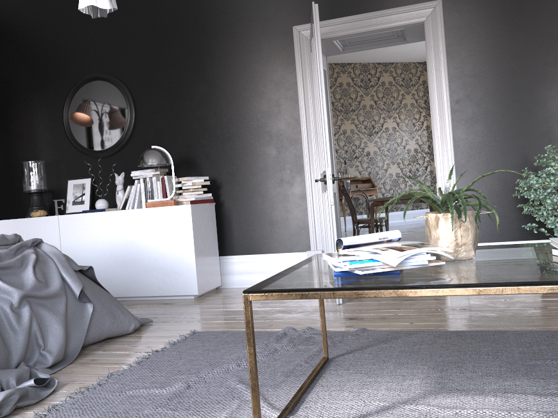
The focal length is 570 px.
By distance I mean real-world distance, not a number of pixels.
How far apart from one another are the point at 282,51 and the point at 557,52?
2446 mm

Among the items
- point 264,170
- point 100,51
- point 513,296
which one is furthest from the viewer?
point 100,51

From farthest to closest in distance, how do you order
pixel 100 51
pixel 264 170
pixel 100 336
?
1. pixel 100 51
2. pixel 264 170
3. pixel 100 336

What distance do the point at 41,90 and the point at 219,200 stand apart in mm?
2518

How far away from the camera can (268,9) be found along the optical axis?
5.62 meters

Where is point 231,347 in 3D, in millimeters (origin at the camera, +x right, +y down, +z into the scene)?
(-285, 827, 3411)

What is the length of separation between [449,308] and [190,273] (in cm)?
236

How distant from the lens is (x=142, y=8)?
6.02 meters

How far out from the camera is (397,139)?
13.7 meters

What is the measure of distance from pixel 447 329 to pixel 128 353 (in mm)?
1949

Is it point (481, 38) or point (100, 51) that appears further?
point (100, 51)

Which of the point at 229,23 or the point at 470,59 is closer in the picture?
the point at 470,59

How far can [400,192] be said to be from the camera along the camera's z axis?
13.7 metres

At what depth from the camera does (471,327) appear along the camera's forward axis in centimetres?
348

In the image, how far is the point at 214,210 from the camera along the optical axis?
574 cm

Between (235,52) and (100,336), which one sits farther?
(235,52)

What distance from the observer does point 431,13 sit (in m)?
5.17

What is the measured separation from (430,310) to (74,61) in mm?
4687

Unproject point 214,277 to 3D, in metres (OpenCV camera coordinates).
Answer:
(-0.64, 0.67, 5.62)

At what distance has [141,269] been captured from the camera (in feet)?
17.8

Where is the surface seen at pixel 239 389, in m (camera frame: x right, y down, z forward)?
(-0.18, 0.83, 2.63)

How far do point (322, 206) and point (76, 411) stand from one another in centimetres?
344

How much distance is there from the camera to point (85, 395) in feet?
8.91
